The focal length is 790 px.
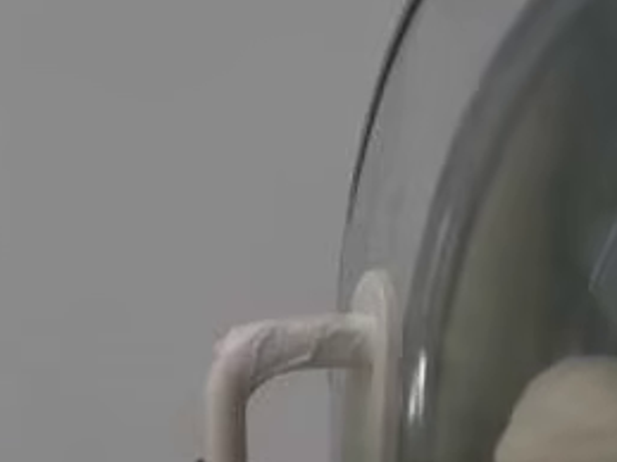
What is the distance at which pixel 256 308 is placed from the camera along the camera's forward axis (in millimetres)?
511

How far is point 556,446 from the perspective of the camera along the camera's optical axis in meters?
0.276

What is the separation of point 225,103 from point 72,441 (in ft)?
0.788

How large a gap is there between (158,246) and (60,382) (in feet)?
0.354

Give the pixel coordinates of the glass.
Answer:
[496, 172]

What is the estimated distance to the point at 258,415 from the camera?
51.2cm

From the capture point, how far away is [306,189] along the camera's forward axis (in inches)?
20.65

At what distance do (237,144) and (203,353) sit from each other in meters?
0.138

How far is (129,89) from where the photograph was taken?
1.663 ft

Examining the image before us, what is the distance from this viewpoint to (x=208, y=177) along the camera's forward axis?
0.512 m

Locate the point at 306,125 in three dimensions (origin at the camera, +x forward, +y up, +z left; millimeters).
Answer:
(528, 68, 4)

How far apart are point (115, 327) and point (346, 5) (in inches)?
10.21

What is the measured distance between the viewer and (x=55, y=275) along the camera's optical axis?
0.486m

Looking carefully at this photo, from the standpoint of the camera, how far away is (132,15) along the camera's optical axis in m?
0.512

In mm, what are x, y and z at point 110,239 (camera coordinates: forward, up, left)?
(496, -5, 128)
